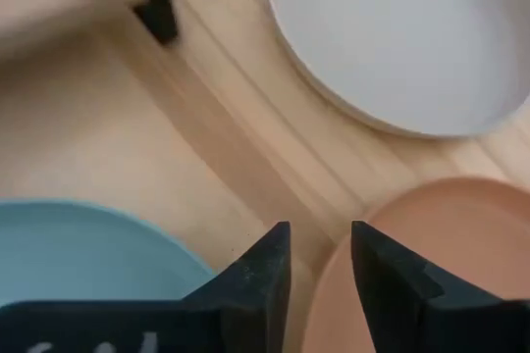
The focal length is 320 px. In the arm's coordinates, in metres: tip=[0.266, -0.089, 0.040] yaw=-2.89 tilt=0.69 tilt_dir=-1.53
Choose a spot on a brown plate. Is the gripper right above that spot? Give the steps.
Brown plate: at (463, 255)
Where the gripper would land: (296, 248)
Gap right in the picture ≈ 0.102 m
Gap up in the picture ≈ -0.001 m
Picture right, in the arm's axes = (cos(yaw), sin(yaw)) = (cos(-2.89), sin(-2.89)) = (-0.969, -0.249)
Picture up, in the arm's axes = (-sin(yaw), cos(yaw)) = (0.249, -0.969)
Move = gap right × picture right + gap up × picture up = 0.102 × (-0.969, -0.249) + (-0.001) × (0.249, -0.969) = (-0.099, -0.024) m
Target = tip + move = (0.266, -0.089) + (-0.099, -0.024) = (0.167, -0.113) m
Length of the move = √((-0.099)² + (-0.024)²) = 0.102 m
Lined up (within 0.02 m)? 0.102 ≥ 0.02, so no
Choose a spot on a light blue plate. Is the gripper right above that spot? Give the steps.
Light blue plate: at (71, 255)
Where the gripper would land: (296, 248)
Gap right in the picture ≈ -0.102 m
Gap up in the picture ≈ -0.005 m
Picture right, in the arm's axes = (cos(yaw), sin(yaw)) = (cos(-2.89), sin(-2.89)) = (-0.969, -0.249)
Picture up, in the arm's axes = (-sin(yaw), cos(yaw)) = (0.249, -0.969)
Move = gap right × picture right + gap up × picture up = -0.102 × (-0.969, -0.249) + (-0.005) × (0.249, -0.969) = (0.098, 0.030) m
Target = tip + move = (0.266, -0.089) + (0.098, 0.030) = (0.364, -0.059) m
Length of the move = √(0.098² + 0.030²) = 0.102 m
Lined up (within 0.02 m)? 0.102 ≥ 0.02, so no
